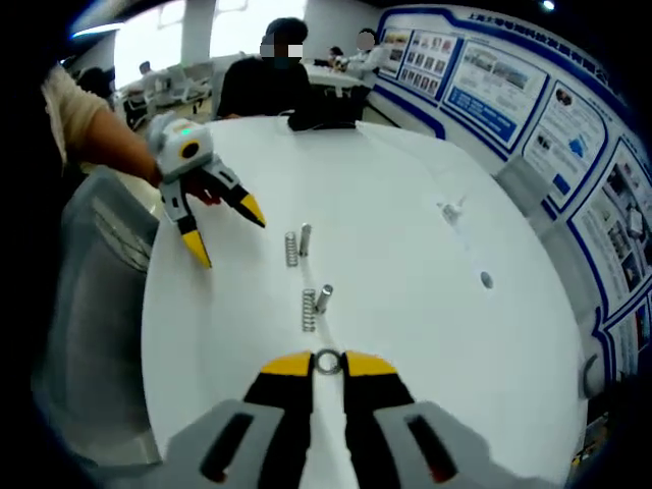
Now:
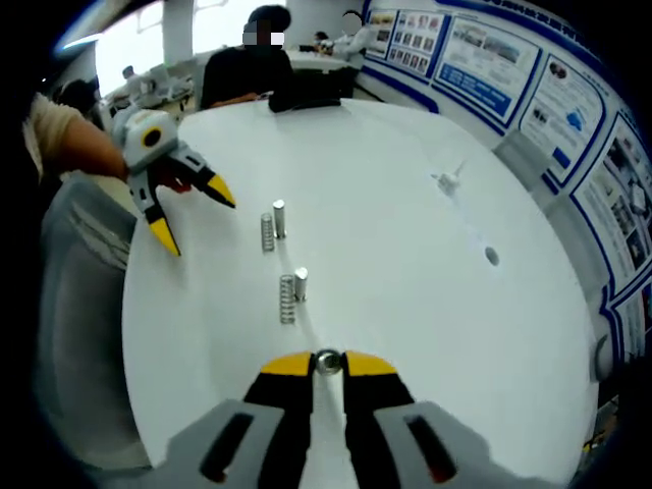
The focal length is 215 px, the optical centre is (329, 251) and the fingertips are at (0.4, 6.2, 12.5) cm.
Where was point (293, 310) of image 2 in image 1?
[314, 320]
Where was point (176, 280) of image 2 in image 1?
[201, 287]
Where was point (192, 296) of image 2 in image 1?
[216, 304]
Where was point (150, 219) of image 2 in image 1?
[182, 229]
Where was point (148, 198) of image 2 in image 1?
[180, 207]
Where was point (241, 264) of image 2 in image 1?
[266, 277]
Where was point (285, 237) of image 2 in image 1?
[307, 255]
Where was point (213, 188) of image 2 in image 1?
[245, 207]
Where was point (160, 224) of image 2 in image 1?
[193, 236]
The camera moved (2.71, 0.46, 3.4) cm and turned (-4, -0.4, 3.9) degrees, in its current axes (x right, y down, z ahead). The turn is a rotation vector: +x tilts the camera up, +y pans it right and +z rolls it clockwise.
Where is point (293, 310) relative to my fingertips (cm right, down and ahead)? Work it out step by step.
Match in image 1: (314, 320)
Lens distortion: small
With the camera's turn undone = (314, 320) rotated by (4, 0.4, -3.9) degrees = (320, 305)
Parallax in x = 320 - 293 = 27 px
Pixels from centre = 320 - 329 = -9 px
Depth = (focal length × move right - pixels from centre × move ahead) / parallax = (215 × 2.71 - (-9) × 3.4) / 27 = (582.65 - (-30.6)) / 27 = 613.25 / 27 = 22.7 cm
Right of the camera ≈ -3.9 cm
Down from the camera ≈ 6.5 cm
From the fingertips = (right, down, depth) - fingertips = (-3.9, 6.5, 22.7) - (0.4, 6.2, 12.5) = (-4.3, 0.3, 10.2) cm
If I closed now, would that point be between the fingertips? no
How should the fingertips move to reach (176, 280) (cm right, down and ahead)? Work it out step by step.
Match in image 1: (201, 287)
Lens distortion: too large to triangulate
Estimated depth ≈ 21.6 cm
Right of the camera ≈ -19.0 cm
Down from the camera ≈ 3.6 cm
From the fingertips = (right, down, depth) - fingertips = (-19.0, 3.6, 21.6) - (0.4, 6.2, 12.5) = (-19.4, -2.6, 9.1) cm
If I closed now, would that point be between the fingertips? no
